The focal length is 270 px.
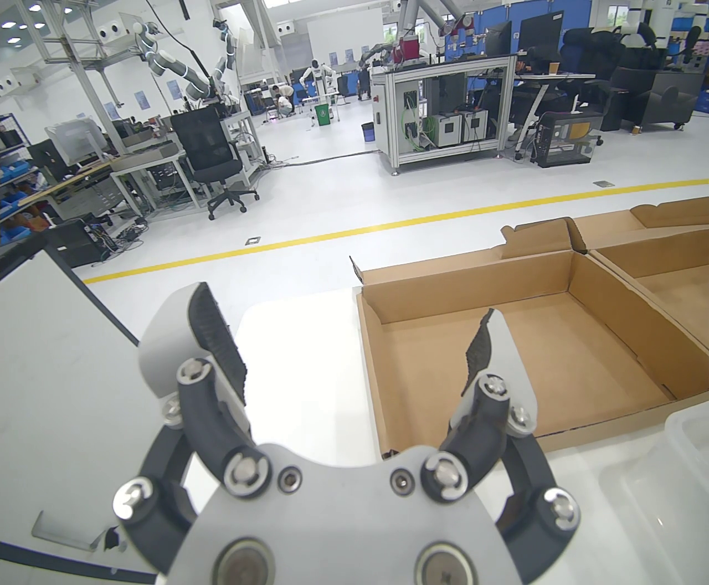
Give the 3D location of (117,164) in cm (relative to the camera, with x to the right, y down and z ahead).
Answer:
(-270.8, -155.9, 295.7)

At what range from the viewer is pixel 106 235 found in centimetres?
271.4

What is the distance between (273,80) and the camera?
17.945ft

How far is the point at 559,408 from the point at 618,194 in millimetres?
2667

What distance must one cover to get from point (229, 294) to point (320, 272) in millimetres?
639

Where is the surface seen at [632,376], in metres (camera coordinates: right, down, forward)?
(0.323, 0.091, 0.273)

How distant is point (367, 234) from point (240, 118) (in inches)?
105.02

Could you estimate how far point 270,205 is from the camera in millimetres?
2856

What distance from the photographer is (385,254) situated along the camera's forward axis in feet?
5.957

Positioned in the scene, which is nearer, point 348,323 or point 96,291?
point 348,323

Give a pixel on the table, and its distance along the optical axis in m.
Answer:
[300,355], 0.395 m

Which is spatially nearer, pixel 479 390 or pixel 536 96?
pixel 479 390

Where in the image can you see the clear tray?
[687, 437]

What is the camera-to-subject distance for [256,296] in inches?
67.37

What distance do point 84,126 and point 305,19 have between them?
4464 mm

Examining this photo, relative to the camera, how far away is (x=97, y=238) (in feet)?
8.628

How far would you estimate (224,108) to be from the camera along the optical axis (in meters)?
3.083

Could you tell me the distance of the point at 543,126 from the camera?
2362mm

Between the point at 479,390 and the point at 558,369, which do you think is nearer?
the point at 479,390
